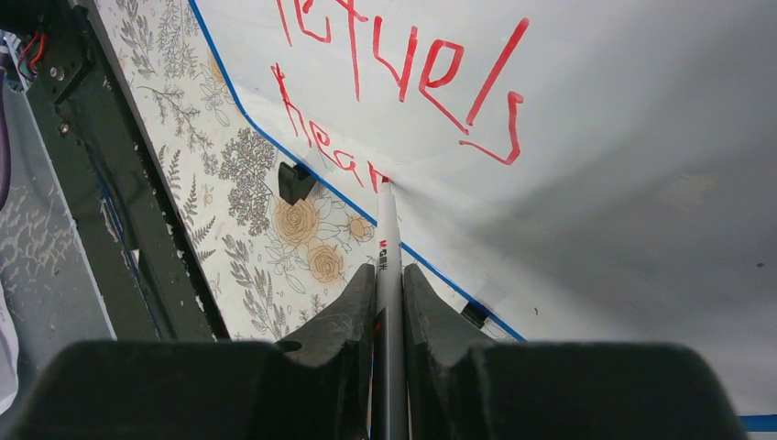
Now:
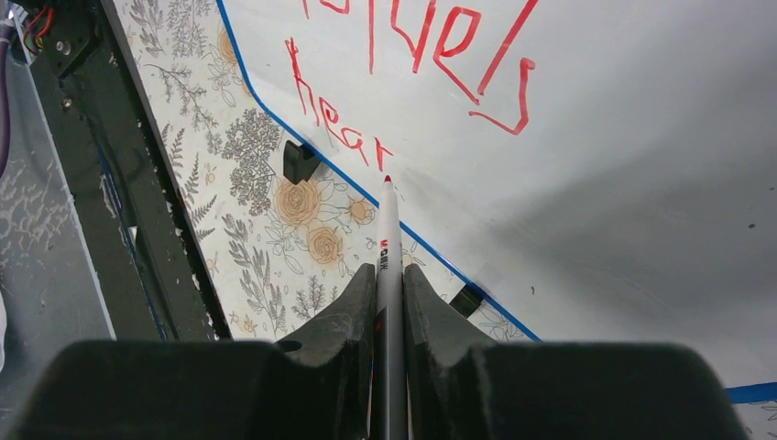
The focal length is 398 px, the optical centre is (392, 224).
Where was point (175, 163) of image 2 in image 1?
[173, 185]
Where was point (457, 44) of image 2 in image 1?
[442, 75]
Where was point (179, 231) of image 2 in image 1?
[180, 253]
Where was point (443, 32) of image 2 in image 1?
[426, 63]
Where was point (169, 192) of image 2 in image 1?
[169, 215]
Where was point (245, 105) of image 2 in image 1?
[238, 125]
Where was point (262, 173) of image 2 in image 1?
[259, 193]
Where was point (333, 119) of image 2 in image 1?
[324, 142]
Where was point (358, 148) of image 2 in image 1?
[352, 170]
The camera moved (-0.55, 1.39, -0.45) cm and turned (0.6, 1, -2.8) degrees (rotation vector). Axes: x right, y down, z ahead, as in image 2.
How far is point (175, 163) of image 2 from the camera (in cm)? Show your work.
Same point in image 1: (173, 185)
Lens distortion: small
With the camera's turn undone = (173, 185) rotated by (-0.6, -1, 2.8) degrees = (166, 178)
Disparity in y = 178 - 163 = 15 px
Pixels from centre = 178 - 224 = -46 px
Depth = (focal length * move down - pixels from centre * move ahead) / disparity = (398 * 1.39 - (-46) * (-0.45)) / 15 = (553.22 - 20.7) / 15 = 532.52 / 15 = 35.5 cm
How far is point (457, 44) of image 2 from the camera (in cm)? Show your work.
Same point in image 1: (442, 75)
Lens distortion: small
With the camera's turn undone = (442, 75) rotated by (-0.6, -1, 2.8) degrees = (442, 82)
Disparity in y = 82 - 44 = 38 px
Pixels from centre = 82 - 224 = -142 px
Depth = (focal length * move down - pixels from centre * move ahead) / disparity = (398 * 1.39 - (-142) * (-0.45)) / 38 = (553.22 - 63.9) / 38 = 489.32 / 38 = 12.9 cm
